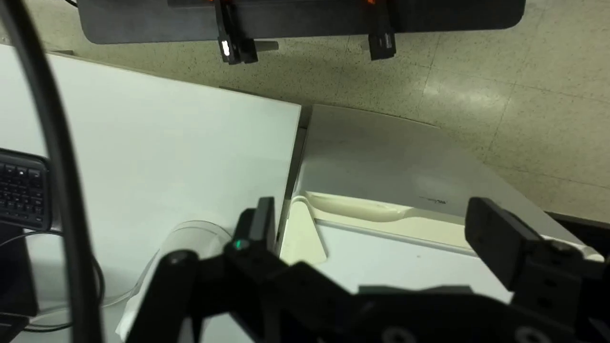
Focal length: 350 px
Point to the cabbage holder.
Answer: The camera can't see the cabbage holder from here.
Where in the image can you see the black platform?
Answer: <305, 21>
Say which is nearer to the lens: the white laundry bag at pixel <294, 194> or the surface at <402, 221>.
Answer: I can't find the white laundry bag in this picture.
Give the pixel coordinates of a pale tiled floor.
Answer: <524, 119>
